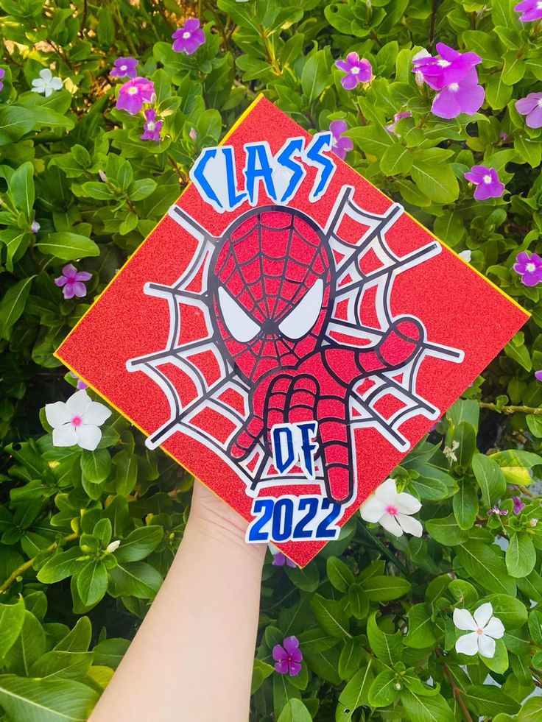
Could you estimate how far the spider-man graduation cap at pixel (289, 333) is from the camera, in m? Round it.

0.58 m.

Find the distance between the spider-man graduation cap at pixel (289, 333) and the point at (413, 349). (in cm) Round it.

9 cm.

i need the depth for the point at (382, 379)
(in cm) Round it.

58 cm.

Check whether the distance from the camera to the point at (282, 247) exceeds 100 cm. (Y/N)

N.

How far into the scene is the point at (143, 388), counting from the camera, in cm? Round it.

58 cm.

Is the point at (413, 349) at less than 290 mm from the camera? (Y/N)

N.

